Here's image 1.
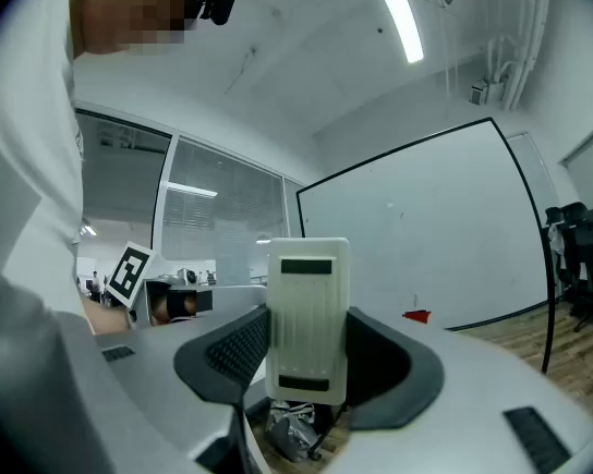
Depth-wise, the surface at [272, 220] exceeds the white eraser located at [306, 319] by six feet.
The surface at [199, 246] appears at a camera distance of four feet.
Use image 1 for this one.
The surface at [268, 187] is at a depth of six feet.
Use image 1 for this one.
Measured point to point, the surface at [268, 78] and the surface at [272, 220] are six feet apart.
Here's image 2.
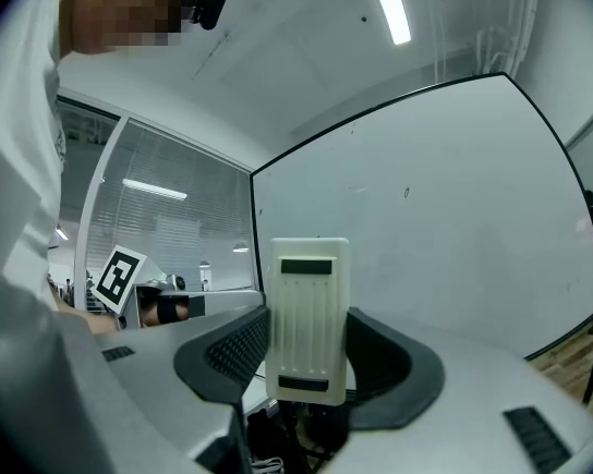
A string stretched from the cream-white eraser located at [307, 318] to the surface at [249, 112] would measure eight feet.
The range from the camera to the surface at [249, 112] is six feet.
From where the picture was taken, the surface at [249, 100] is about six feet away.
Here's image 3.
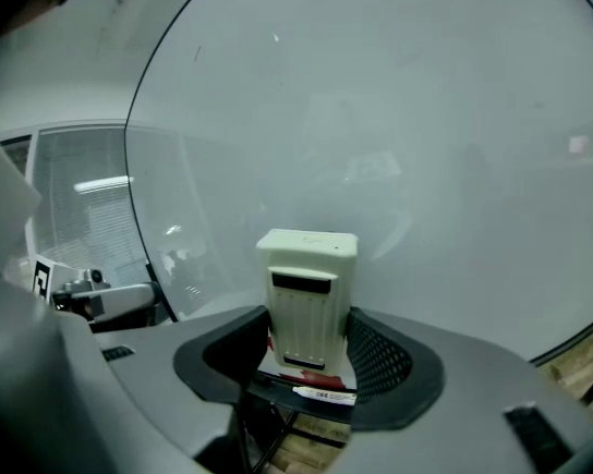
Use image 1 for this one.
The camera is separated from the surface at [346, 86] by six feet.
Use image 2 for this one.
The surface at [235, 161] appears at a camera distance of five feet.
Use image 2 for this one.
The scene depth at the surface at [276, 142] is seven feet.
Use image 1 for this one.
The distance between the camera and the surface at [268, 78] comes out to five feet.
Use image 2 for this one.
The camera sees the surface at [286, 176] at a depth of two feet.
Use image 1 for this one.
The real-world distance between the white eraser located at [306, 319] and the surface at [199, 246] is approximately four feet.
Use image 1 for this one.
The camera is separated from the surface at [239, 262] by five feet.
